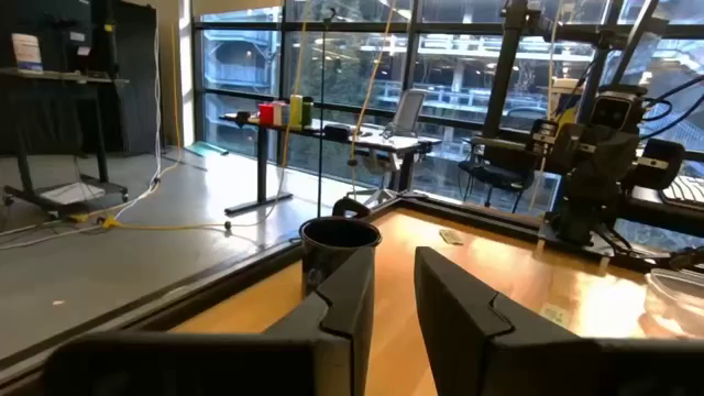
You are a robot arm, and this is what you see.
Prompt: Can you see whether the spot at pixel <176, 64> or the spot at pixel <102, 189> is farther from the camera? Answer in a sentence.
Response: The spot at pixel <176, 64> sits farther back.

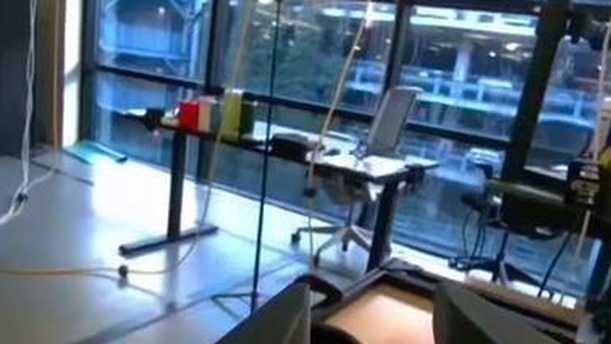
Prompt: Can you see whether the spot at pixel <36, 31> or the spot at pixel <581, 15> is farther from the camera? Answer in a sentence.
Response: The spot at pixel <36, 31> sits farther back.

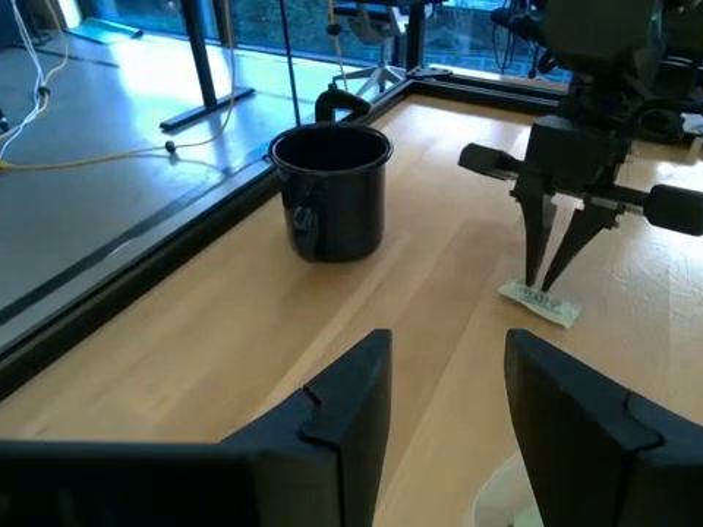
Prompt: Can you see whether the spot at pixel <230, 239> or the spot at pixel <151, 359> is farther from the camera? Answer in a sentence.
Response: The spot at pixel <230, 239> sits farther back.

